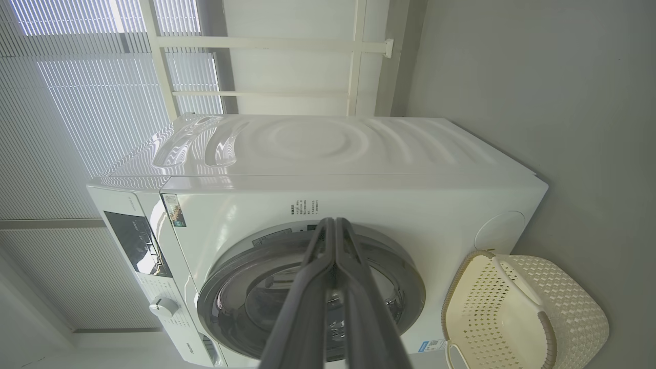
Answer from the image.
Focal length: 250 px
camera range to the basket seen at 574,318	37.8 centimetres
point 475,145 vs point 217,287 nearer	point 217,287
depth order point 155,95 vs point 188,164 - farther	point 155,95
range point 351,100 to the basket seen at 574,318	127.9 centimetres
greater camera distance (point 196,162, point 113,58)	point 113,58
